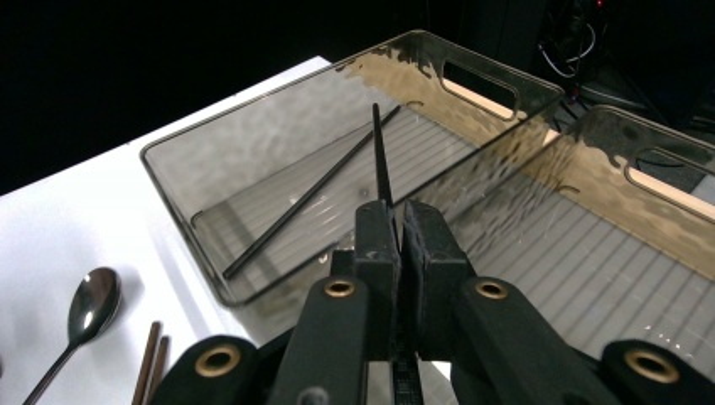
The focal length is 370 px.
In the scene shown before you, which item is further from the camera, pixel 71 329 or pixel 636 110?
pixel 636 110

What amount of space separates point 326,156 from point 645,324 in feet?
0.860

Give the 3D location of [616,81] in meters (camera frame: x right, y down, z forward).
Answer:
(0.961, -0.448, 1.349)

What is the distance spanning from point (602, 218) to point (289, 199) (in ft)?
0.797

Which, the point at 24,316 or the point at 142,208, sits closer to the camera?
the point at 24,316

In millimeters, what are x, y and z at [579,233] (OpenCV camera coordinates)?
(160, 22, 263)

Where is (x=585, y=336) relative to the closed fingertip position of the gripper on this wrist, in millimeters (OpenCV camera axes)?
(126, 73, 102)

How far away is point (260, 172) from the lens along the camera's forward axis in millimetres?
320

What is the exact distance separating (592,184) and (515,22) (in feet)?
3.371

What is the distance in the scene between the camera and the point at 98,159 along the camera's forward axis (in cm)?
36.4

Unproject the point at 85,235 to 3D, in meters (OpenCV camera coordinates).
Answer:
(-0.226, 0.027, 0.301)

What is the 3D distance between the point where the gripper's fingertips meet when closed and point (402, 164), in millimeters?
218

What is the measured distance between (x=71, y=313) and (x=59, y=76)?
61.0 centimetres

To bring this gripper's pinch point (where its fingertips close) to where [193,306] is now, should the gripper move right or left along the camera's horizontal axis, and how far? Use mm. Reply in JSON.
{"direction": "left", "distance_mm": 122}

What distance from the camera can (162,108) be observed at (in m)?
0.794

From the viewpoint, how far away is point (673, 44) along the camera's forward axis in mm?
1117

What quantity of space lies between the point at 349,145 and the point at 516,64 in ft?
3.448

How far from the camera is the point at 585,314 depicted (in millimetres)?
223

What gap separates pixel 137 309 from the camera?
9.94 inches

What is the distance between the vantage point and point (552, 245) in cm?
25.8

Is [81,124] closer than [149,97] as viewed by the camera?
Yes

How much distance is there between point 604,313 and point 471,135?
180 mm

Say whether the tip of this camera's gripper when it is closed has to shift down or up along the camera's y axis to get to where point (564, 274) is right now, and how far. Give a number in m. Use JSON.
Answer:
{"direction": "down", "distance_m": 0.041}

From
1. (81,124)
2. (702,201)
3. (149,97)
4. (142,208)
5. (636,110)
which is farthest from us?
(636,110)

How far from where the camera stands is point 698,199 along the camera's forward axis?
23.3 cm

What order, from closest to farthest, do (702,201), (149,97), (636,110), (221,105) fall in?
(702,201) → (221,105) → (149,97) → (636,110)

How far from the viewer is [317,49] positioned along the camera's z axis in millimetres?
1024
